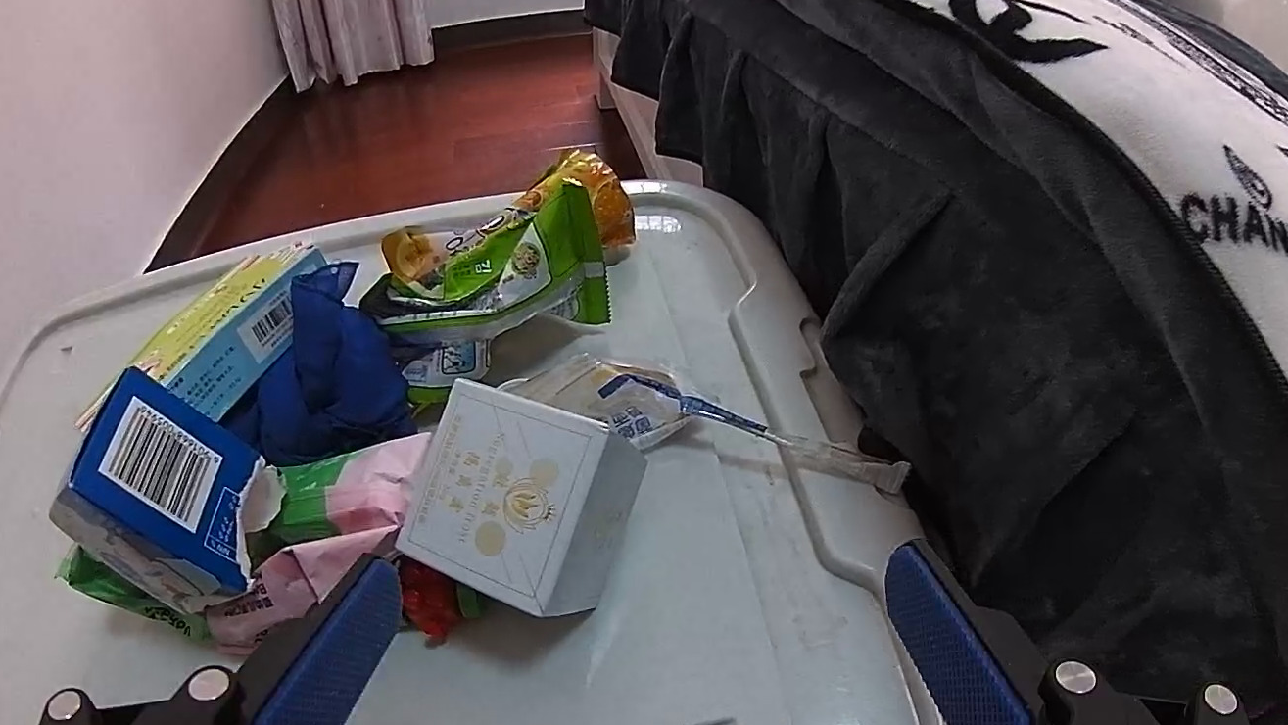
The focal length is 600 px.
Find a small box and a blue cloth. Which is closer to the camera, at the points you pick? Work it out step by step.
Small box: pixel (526, 494), depth ≈ 18.5 cm
Blue cloth: pixel (335, 392), depth ≈ 24.3 cm
Depths: 18.5 < 24.3
Answer: small box
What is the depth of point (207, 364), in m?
0.206
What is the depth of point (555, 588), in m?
0.177
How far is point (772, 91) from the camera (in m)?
0.342
